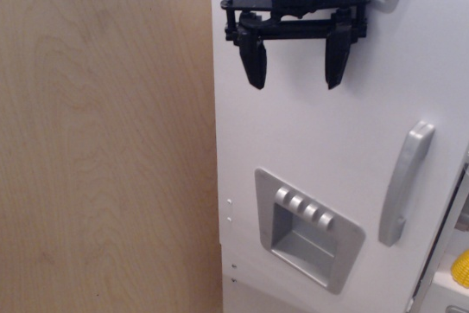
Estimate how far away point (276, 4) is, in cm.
35.6
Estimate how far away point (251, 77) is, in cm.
40.1
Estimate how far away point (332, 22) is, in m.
0.37
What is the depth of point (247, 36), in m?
0.37
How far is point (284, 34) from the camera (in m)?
0.38
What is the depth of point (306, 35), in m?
0.38
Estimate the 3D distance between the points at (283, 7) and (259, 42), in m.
0.04
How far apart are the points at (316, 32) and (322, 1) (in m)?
0.02
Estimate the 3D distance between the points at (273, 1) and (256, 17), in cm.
3.4
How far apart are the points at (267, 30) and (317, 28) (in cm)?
3.6
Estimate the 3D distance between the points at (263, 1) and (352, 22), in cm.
6.4
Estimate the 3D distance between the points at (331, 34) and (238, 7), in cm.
6.7
